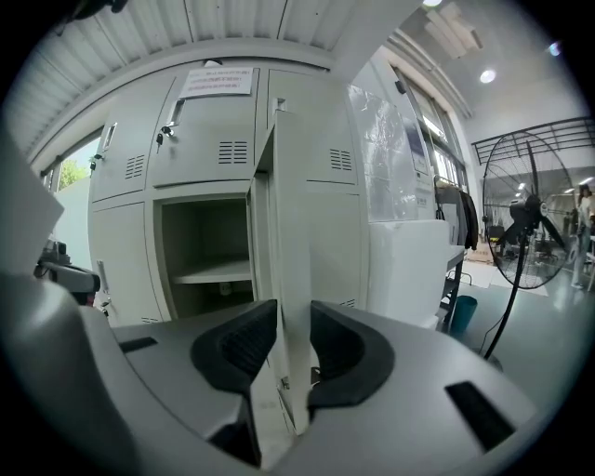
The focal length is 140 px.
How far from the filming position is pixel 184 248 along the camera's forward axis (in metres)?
0.43

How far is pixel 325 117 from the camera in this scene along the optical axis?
352 mm

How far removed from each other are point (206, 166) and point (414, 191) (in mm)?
887

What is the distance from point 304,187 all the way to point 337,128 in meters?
0.41

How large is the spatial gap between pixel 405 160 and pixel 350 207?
0.55m

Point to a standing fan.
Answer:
(525, 224)

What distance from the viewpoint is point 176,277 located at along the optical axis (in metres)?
0.32

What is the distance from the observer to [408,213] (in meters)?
0.58

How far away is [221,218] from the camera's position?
0.64 metres

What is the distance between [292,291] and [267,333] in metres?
0.04

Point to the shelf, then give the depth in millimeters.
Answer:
(216, 272), 378 millimeters

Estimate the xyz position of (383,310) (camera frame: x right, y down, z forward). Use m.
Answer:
(0.285, 0.247, 0.384)

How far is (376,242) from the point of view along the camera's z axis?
400 mm

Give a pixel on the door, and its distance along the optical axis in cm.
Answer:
[289, 205], 10.3 cm

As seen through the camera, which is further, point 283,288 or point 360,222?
point 360,222

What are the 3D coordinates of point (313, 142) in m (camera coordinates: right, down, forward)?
(0.048, -0.255, 0.347)

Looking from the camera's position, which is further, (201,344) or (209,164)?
(209,164)

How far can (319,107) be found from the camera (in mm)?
345

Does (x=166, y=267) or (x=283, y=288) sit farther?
(x=166, y=267)

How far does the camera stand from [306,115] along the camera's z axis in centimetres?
33.6
